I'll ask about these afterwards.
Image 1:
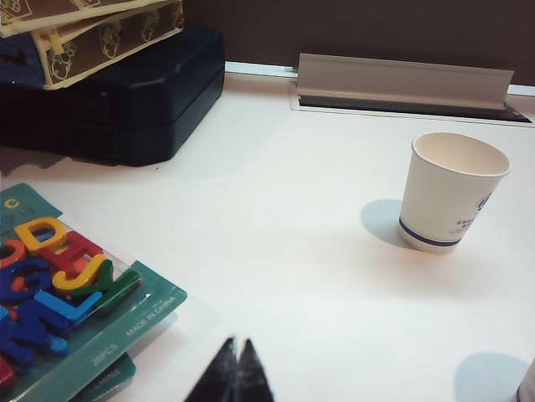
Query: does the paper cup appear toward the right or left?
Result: right
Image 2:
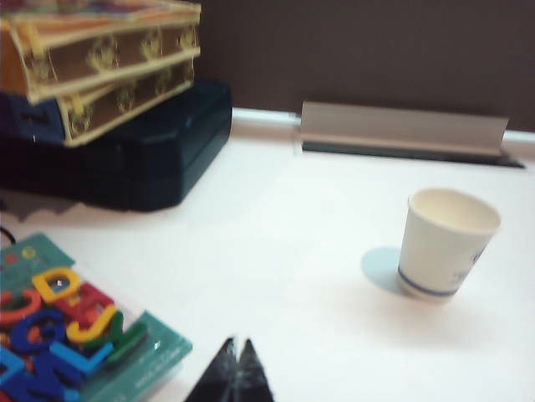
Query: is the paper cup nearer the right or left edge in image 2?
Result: right
